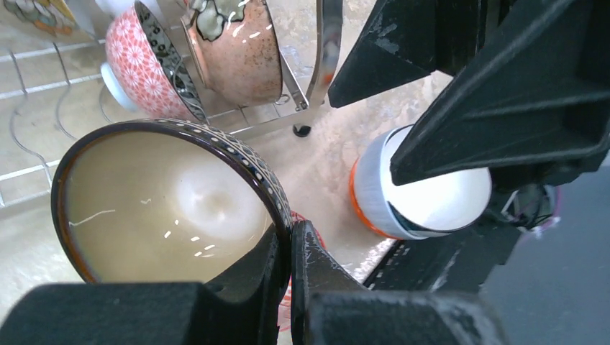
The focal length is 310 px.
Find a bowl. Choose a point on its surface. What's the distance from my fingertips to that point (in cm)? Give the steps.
Where the fingertips would meet: pixel (293, 227), depth ~ 14.8 cm
Bowl: pixel (231, 39), depth ~ 24.9 cm
Forward = object depth - fingertip depth = 24.9 - 14.8 = 10.1 cm
Right of the fingertips ~ -5.5 cm
Down from the fingertips ~ -13.5 cm
Straight-line distance = sqrt(forward**2 + right**2 + down**2) = sqrt(10.1**2 + (-5.5)**2 + (-13.5)**2) = 17.7 cm
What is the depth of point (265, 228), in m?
0.15
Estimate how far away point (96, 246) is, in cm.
14.6
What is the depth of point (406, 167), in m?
0.12
